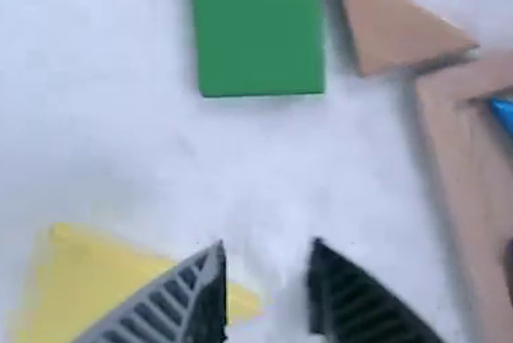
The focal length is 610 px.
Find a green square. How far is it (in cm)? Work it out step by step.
Location: (256, 11)
Opposite edges: (196, 32), (320, 27)
Size in pixels = sqrt((320 - 196)**2 + (32 - 27)**2) = 124 px
True size ~ 3.5 cm
Distance = focal length * true size / size in pixels = 610 * 3.5 / 124 = 17.2 cm
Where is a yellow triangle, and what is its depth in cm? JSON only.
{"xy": [84, 271], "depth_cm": 19.1}
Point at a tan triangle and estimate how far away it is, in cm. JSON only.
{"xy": [397, 34], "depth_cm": 16.7}
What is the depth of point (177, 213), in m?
0.191
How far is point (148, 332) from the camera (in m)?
0.099
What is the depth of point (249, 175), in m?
0.187
